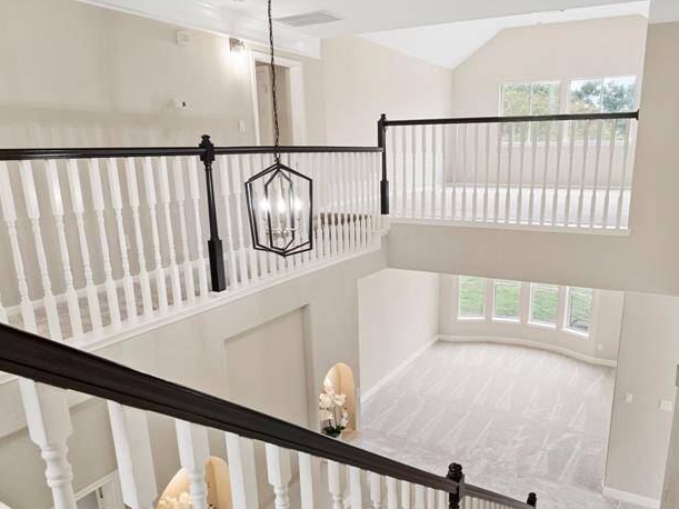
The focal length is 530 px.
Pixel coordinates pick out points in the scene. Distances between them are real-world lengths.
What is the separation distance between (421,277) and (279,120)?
4.74 m

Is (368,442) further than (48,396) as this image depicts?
Yes

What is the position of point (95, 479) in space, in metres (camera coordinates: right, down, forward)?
(-0.93, 0.87, 2.08)

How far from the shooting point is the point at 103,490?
321 cm

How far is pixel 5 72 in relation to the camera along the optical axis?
385 centimetres

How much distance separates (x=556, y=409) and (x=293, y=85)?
6152mm

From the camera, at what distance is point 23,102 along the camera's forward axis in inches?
156

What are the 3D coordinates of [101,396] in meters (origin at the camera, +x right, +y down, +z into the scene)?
(-0.35, 0.21, 0.82)

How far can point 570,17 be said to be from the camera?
876 centimetres

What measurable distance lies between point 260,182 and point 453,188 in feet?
7.08

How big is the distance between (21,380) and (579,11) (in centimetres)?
963

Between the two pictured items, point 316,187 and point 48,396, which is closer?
point 48,396

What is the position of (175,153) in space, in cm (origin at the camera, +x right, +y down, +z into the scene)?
(-98, -60, 339)

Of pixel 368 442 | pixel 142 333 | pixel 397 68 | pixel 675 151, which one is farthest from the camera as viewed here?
pixel 397 68

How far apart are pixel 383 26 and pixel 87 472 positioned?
5.15 metres

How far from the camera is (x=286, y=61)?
6224 mm

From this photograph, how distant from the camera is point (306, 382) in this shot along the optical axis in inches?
204

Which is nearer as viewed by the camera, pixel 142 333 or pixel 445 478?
pixel 445 478

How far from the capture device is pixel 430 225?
18.5ft

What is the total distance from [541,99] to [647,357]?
18.0ft

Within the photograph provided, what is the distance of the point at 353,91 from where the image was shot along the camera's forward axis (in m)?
7.58

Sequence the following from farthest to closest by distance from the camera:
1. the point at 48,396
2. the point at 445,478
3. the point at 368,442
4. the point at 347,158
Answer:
the point at 368,442 → the point at 347,158 → the point at 445,478 → the point at 48,396

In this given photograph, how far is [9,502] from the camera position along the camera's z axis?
8.07 feet
